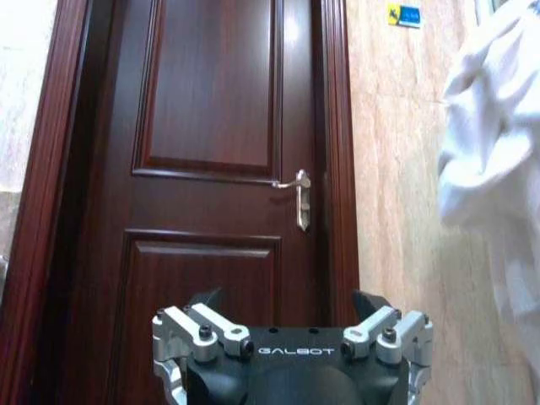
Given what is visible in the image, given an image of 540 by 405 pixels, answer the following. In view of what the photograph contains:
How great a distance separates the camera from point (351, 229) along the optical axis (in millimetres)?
750

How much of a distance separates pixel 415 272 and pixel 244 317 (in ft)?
1.617

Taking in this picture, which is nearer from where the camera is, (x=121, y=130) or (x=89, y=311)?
(x=89, y=311)

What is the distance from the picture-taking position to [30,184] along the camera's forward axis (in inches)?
25.75

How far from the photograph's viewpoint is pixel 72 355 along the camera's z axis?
2.265 feet

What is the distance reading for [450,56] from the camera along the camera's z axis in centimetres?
94.7

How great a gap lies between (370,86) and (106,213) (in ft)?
2.759

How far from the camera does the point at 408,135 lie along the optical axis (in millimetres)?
861

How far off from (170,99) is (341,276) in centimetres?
65.3

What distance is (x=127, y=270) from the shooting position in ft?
2.466

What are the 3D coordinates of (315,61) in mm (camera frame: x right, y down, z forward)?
(139, -376, 955)

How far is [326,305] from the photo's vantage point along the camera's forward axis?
0.756 m

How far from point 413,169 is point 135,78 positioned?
0.886m

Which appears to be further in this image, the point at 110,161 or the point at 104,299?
the point at 110,161

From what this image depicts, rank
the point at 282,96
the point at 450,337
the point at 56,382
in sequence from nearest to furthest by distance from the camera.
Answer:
the point at 56,382, the point at 450,337, the point at 282,96

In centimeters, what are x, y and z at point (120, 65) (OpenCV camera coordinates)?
(-48.7, -33.0, 85.9)

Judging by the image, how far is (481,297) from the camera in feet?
2.583

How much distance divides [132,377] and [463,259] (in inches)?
37.52

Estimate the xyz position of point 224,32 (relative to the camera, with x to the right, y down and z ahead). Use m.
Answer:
(-0.176, -0.447, 0.945)

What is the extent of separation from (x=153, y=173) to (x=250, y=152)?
0.965ft

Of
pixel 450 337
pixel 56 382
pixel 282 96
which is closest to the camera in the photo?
pixel 56 382

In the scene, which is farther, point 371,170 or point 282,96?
point 282,96

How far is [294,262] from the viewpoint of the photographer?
828mm
